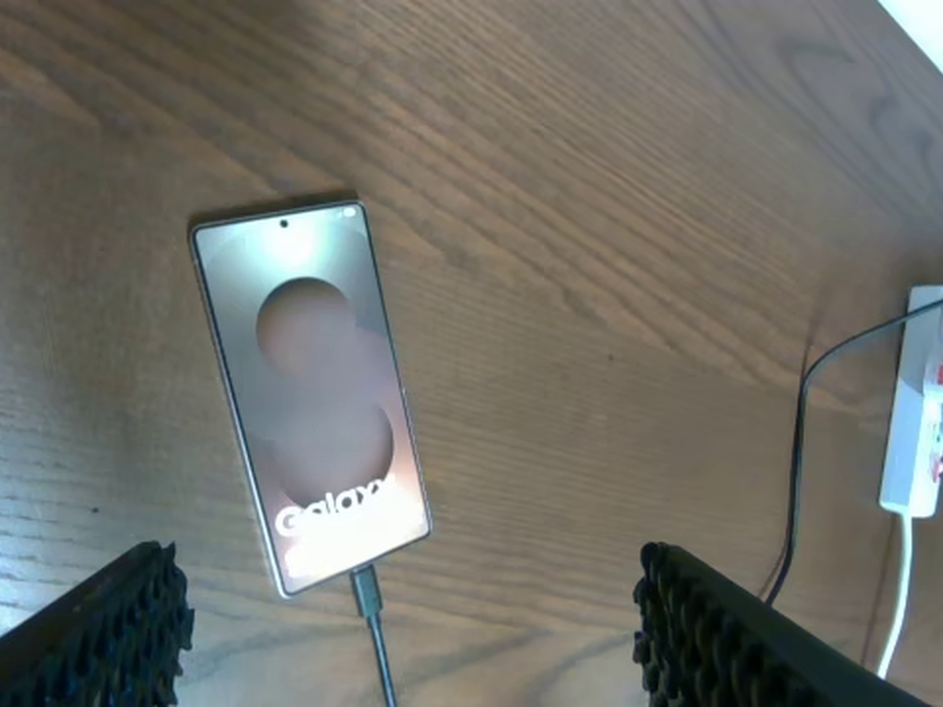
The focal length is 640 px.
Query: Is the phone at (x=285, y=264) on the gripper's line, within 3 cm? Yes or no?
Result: no
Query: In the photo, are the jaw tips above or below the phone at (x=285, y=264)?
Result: below
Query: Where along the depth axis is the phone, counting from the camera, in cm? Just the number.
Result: 26.8
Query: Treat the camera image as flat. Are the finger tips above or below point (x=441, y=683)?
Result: above
